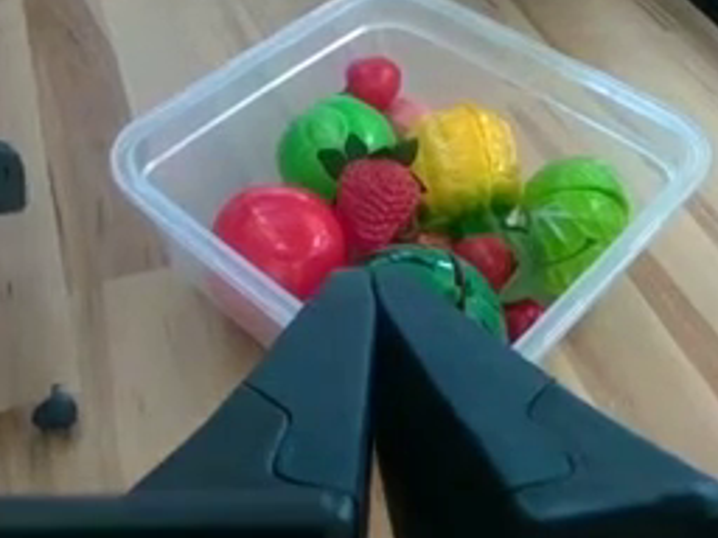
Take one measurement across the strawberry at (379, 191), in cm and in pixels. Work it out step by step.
Physical size ≈ 3.2 cm
Edge pixels: (336, 204), (417, 181)
Size in the image = √((417 - 336)² + (204 - 181)²) = 84 px
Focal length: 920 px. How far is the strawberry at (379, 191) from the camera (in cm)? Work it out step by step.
Distance from the camera = focal length · physical size / size in the image = 920 · 3.2 / 84 = 35.0 cm
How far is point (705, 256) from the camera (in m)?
0.38
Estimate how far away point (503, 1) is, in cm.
52.0
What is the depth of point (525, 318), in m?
0.33
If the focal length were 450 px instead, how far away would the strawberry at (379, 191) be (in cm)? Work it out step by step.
Distance from the camera = focal length · physical size / size in the image = 450 · 3.2 / 84 = 17.1 cm
